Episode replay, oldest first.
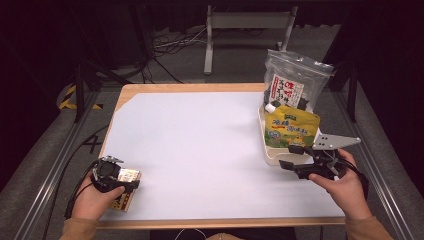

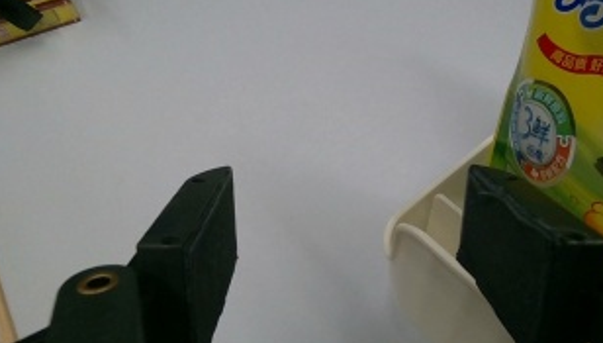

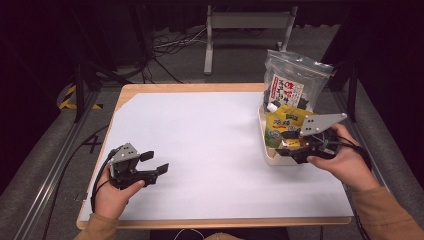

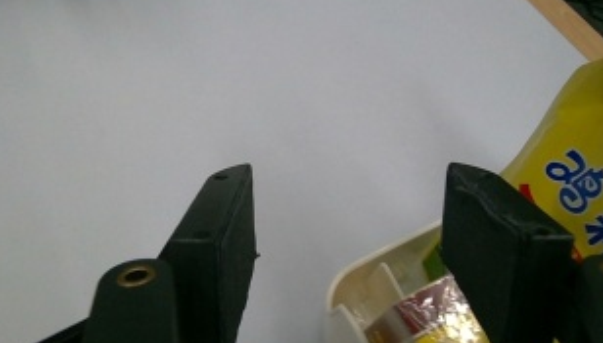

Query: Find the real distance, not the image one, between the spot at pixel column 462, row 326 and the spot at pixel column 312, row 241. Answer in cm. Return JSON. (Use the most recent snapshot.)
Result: {"estimate_cm": 14}
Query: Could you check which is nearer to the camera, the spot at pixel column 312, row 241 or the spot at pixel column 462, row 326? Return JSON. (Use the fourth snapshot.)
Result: {"estimate": "spot at pixel column 462, row 326"}
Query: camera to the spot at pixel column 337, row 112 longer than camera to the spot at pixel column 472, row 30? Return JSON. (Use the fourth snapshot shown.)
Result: {"estimate": false}
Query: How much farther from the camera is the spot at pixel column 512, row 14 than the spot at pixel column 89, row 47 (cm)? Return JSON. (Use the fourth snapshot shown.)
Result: {"estimate_cm": 9}
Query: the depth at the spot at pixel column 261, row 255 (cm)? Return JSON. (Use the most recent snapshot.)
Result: {"estimate_cm": 27}
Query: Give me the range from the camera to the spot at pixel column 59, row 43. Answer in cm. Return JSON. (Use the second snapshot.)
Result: {"estimate_cm": 41}
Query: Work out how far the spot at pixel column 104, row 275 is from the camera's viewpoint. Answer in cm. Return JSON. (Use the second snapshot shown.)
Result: {"estimate_cm": 7}
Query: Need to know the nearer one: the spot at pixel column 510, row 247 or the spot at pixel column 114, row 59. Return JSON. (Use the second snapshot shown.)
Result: {"estimate": "spot at pixel column 510, row 247"}
